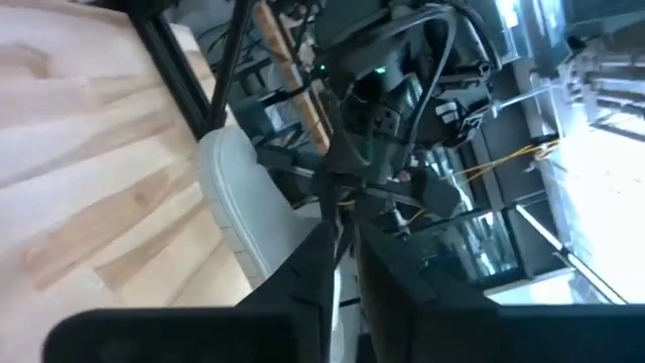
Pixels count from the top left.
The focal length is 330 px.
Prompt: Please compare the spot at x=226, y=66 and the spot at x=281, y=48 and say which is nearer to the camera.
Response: The spot at x=226, y=66.

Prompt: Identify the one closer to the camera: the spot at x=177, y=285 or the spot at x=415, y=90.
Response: The spot at x=415, y=90.

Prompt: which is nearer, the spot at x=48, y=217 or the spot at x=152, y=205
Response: The spot at x=48, y=217.

